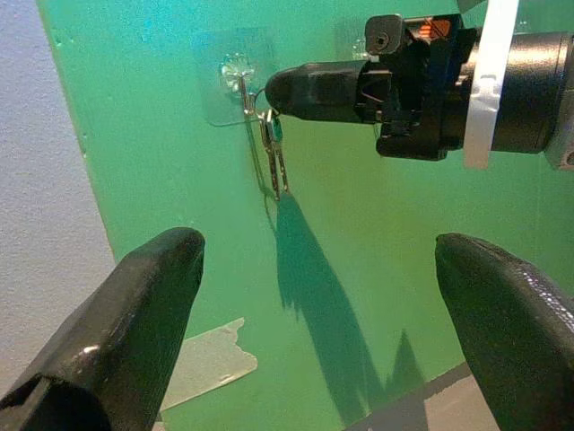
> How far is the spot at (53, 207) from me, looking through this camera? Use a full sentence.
The z-distance from the camera to the spot at (53, 207) is 7.5 inches.
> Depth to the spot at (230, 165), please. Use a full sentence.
The spot at (230, 165) lies at roughly 8.4 inches from the camera.
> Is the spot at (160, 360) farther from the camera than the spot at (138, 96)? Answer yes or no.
no
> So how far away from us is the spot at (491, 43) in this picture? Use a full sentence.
Along the camera's viewing axis, the spot at (491, 43) is 4.7 inches out.
